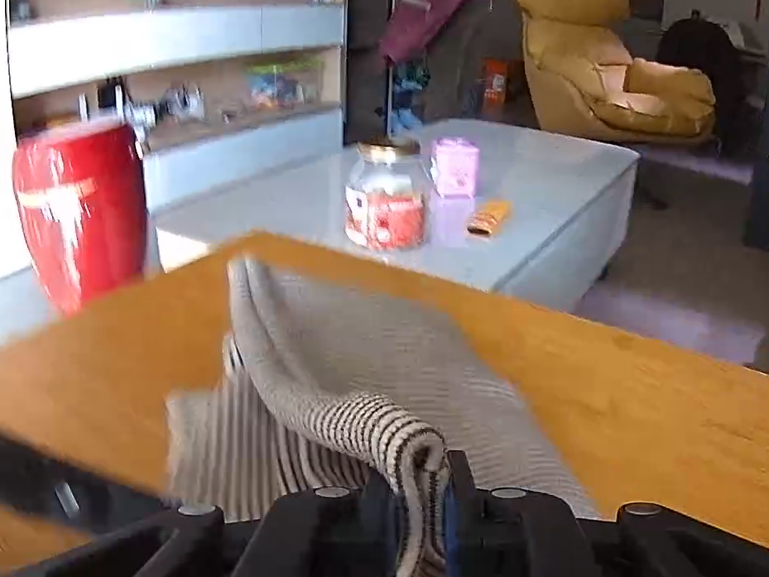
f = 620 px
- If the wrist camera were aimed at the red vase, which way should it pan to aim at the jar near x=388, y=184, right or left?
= right
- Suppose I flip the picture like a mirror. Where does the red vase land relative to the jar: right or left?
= right
